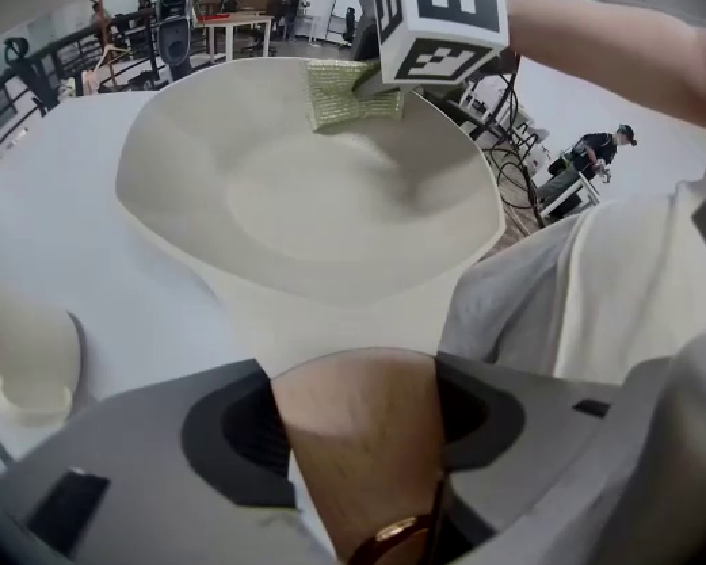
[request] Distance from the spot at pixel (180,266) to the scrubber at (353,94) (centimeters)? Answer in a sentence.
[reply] The 3D distance between the scrubber at (353,94) and the spot at pixel (180,266) comes to 26.6 cm.
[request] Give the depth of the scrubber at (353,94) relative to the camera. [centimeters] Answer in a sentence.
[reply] From the viewpoint of this photo, the scrubber at (353,94) is 18.7 cm away.
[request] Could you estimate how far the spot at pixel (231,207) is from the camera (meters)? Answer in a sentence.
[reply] The range from the camera to the spot at pixel (231,207) is 0.170 m.
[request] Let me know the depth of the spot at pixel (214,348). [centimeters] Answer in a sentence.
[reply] Looking through the camera, the spot at pixel (214,348) is about 13.3 cm away.
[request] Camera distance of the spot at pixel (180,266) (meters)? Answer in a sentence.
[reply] Measured from the camera, the spot at pixel (180,266) is 0.137 m away.
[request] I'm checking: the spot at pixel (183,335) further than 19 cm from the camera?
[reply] no
